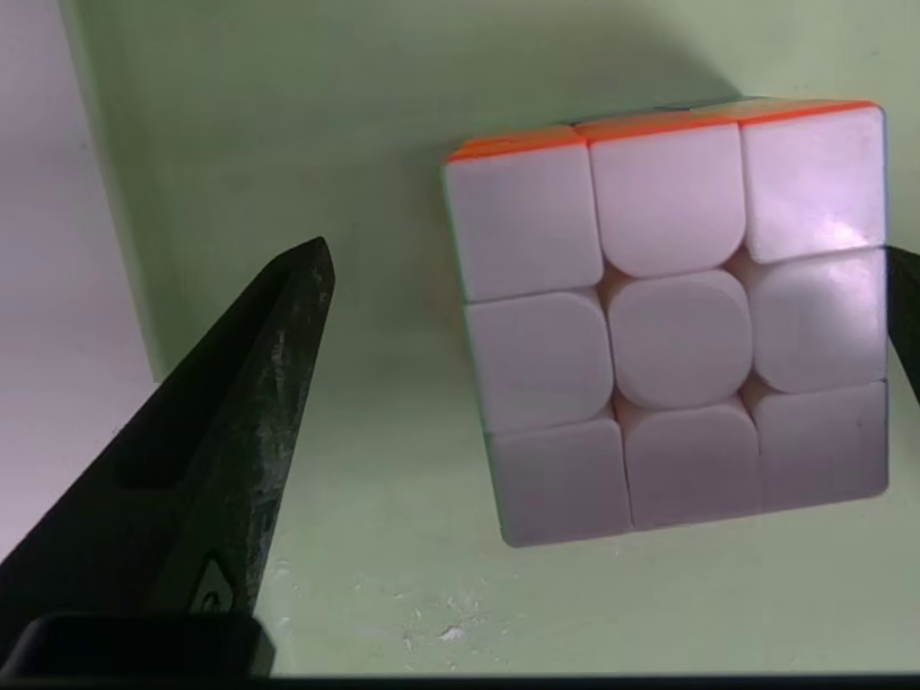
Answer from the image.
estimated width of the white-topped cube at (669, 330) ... 1.9 centimetres
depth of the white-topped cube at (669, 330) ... 9.5 centimetres
